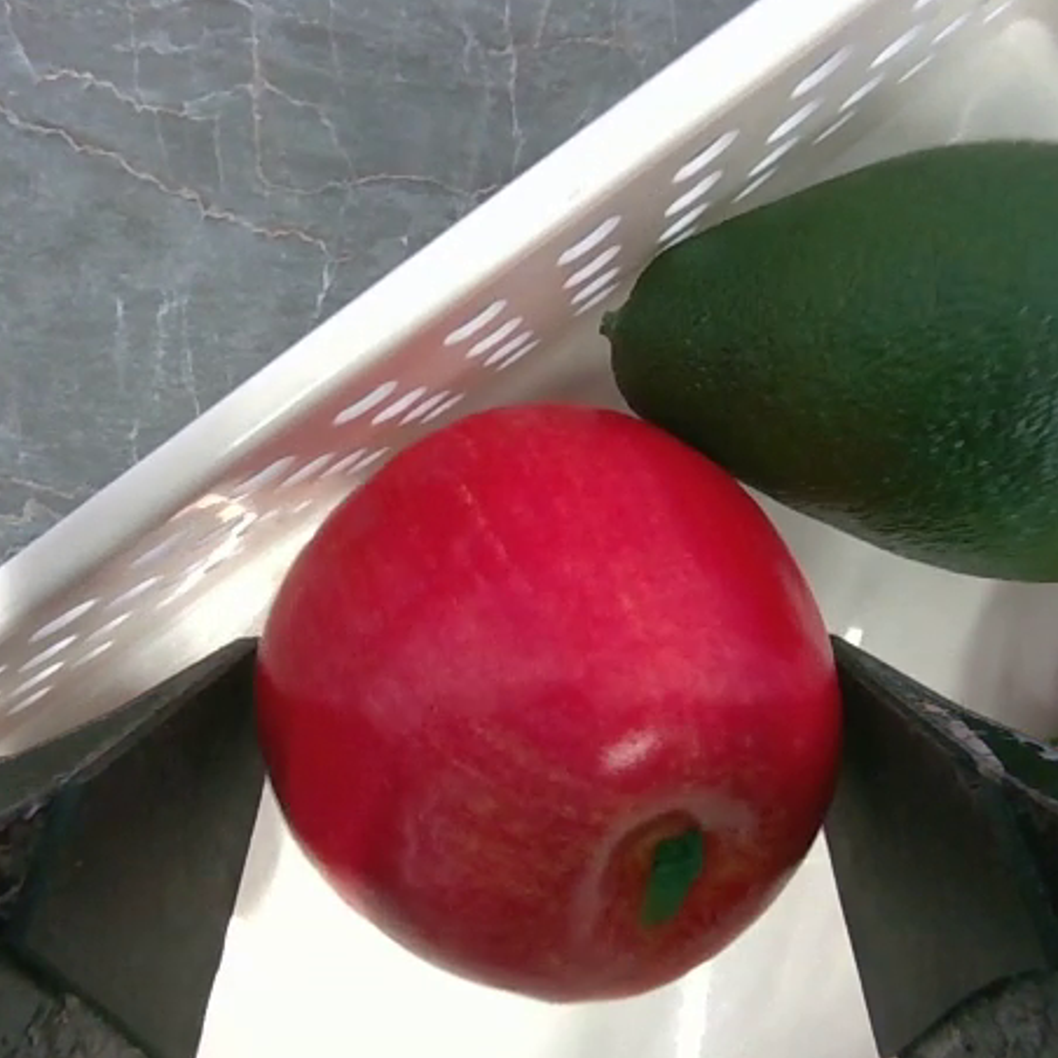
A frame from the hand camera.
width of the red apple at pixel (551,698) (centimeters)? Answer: 7.0 centimeters
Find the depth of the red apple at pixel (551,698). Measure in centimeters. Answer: 9.5 centimeters
